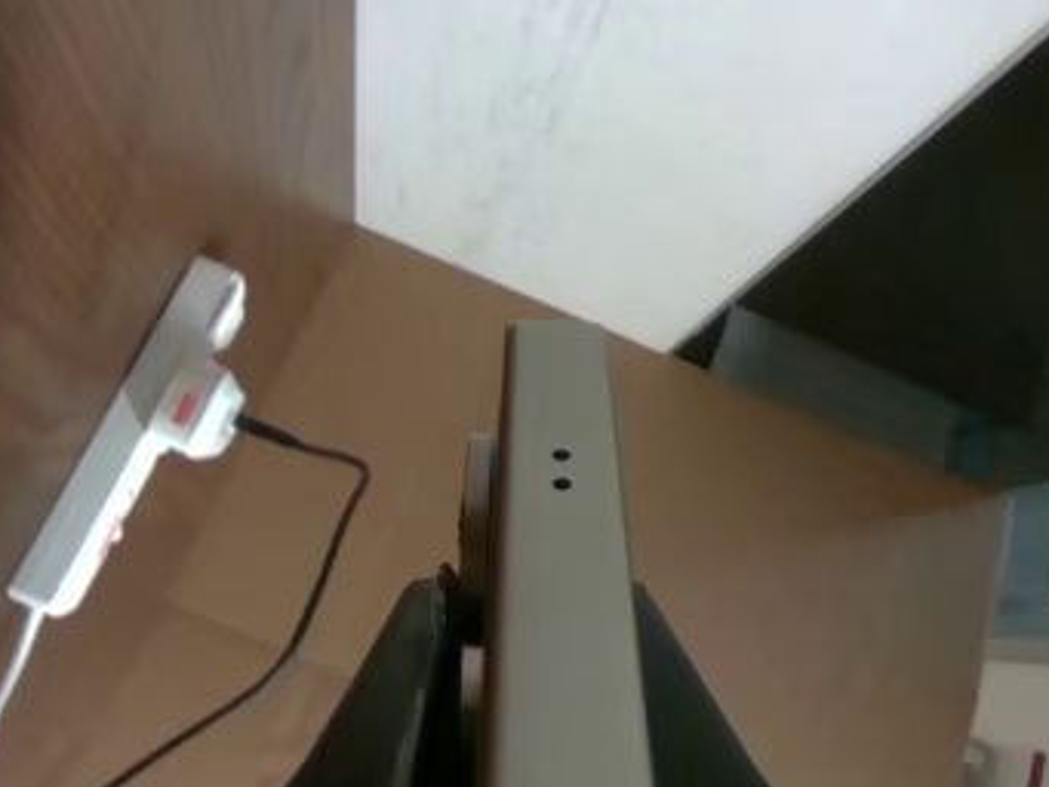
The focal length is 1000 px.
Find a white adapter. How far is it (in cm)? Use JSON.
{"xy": [176, 404], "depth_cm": 54.0}
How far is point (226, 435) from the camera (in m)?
0.583
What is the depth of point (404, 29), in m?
0.691
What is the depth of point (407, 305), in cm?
102.5
